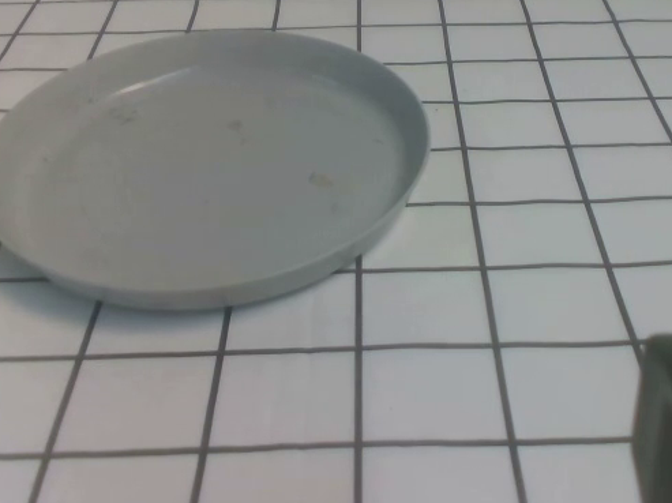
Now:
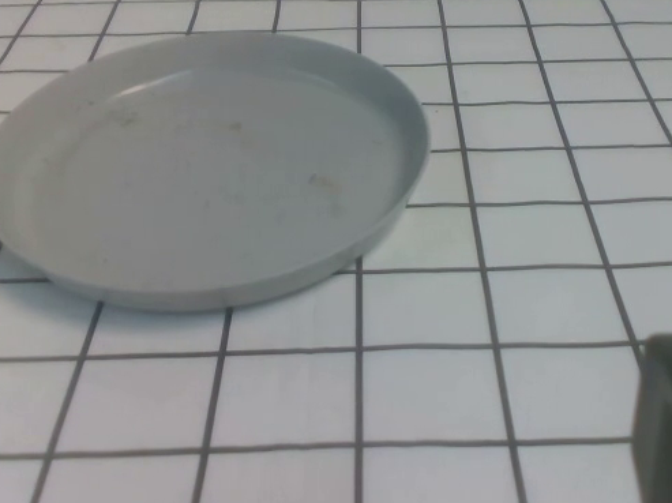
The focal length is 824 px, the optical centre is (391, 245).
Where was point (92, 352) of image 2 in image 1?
[90, 351]
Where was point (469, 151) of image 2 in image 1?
[469, 150]
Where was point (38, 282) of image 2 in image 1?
[37, 282]
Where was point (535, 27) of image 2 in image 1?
[535, 25]
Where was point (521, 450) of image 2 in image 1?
[521, 450]
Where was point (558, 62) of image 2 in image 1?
[558, 60]
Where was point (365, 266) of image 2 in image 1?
[365, 265]
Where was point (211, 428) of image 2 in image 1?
[210, 428]
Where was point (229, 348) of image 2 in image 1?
[228, 347]
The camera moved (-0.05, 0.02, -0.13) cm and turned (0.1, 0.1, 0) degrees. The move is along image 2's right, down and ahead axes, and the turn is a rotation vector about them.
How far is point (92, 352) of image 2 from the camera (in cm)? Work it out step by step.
Match in image 1: (90, 351)
Lens distortion: small
Without the rotation = (90, 351) rotated by (-0.1, -0.1, 0) degrees = (88, 353)
Parallax in x = 88 - 92 = -4 px, too small to triangulate
Estimated depth ≈ 30.2 cm
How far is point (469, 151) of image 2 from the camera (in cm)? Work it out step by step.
Match in image 1: (469, 150)
Lens distortion: small
Without the rotation = (469, 150) rotated by (-0.1, -0.1, 0) degrees = (468, 151)
Parallax in x = 468 - 469 = -1 px, too small to triangulate
Estimated depth ≈ 39.4 cm
